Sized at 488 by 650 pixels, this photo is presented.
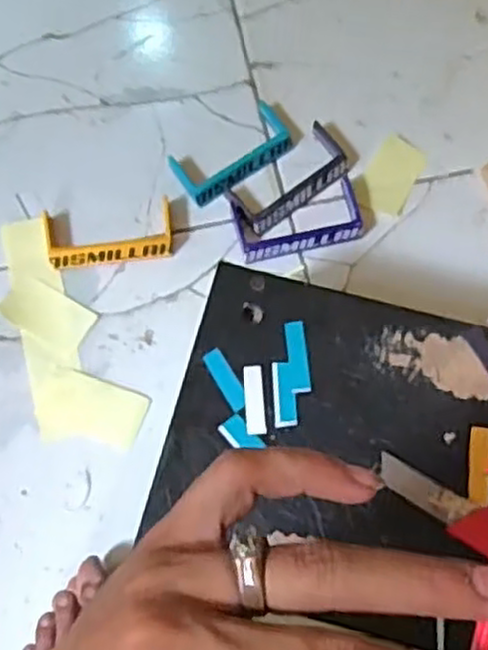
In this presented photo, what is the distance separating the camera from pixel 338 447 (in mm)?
467

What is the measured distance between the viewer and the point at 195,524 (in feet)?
0.743

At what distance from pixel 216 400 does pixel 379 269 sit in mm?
235

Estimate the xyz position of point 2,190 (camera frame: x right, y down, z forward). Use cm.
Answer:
(-21.7, -12.1, 67.1)

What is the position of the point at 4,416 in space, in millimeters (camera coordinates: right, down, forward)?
(-195, 75, 610)

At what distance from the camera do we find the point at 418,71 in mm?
703

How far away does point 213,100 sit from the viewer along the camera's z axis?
2.282 ft

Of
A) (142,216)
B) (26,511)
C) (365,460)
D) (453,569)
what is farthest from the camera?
(142,216)

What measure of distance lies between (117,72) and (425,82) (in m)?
0.290

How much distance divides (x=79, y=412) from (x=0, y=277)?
143 mm

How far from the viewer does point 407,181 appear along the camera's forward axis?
667mm

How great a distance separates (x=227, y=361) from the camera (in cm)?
48.6

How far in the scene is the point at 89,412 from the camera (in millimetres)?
608

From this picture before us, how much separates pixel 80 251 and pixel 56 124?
0.134 meters

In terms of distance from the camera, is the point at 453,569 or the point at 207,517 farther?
the point at 207,517

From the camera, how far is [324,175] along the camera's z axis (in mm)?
660

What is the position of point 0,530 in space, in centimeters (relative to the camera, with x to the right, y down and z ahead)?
(-18.9, 15.9, 58.2)

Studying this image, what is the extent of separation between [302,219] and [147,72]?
0.210 metres

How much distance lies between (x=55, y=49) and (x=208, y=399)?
42.1 centimetres

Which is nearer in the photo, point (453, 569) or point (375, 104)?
point (453, 569)

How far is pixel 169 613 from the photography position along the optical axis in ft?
0.636

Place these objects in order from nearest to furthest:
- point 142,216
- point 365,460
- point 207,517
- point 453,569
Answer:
point 453,569
point 207,517
point 365,460
point 142,216
